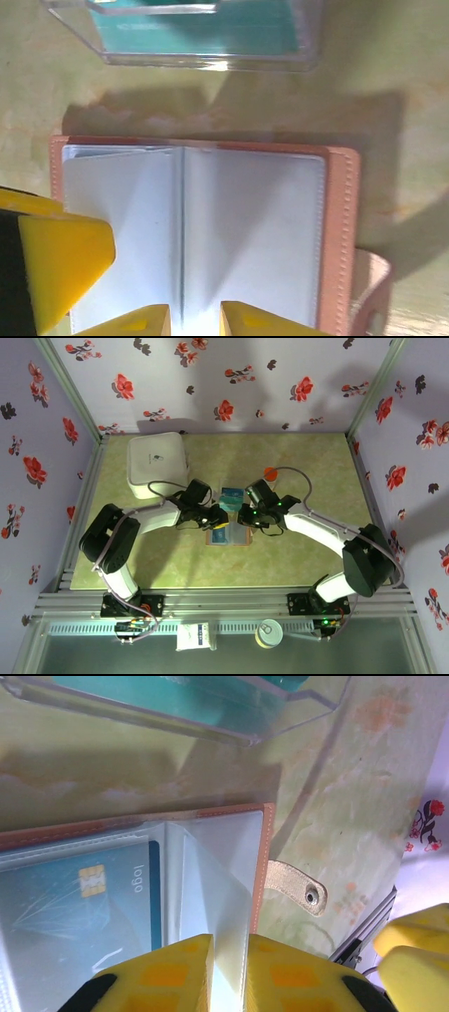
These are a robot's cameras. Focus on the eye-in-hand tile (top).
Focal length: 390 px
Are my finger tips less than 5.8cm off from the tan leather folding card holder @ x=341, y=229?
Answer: no
